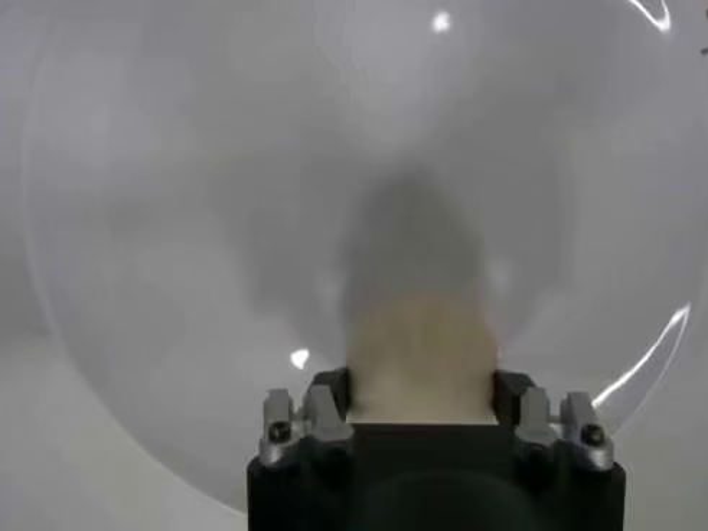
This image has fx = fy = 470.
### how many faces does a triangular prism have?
a triangular prism has five faces.

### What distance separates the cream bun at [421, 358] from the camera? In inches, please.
From where the picture was taken, the cream bun at [421, 358] is about 8.7 inches away.

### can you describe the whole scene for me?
a black and grey gripper is seen from above, with a rounded cream-coloured object between its jaws. below it is a large, shiny, pale round dish with bright reflections and a soft shadow. the surface around the dish is a plain light grey.

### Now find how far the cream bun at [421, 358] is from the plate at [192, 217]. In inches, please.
In the real scene, the plate at [192, 217] and the cream bun at [421, 358] are separated by 5.1 inches, point to point.

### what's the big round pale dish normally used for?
it's normally used for holding or serving food.

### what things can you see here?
a gripper, a cream bun-like object, a pale plate

